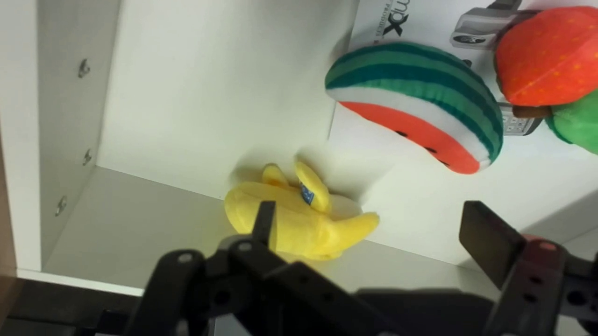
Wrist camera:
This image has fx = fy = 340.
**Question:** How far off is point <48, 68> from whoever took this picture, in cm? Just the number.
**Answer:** 13.0

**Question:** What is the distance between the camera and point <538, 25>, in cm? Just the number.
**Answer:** 18.7

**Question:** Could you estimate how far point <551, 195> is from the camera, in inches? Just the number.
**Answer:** 12.4

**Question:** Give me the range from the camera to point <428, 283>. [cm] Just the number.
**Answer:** 35.4

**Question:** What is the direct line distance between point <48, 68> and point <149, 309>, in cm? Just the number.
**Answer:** 10.2

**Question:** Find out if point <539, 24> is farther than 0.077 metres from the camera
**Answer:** yes

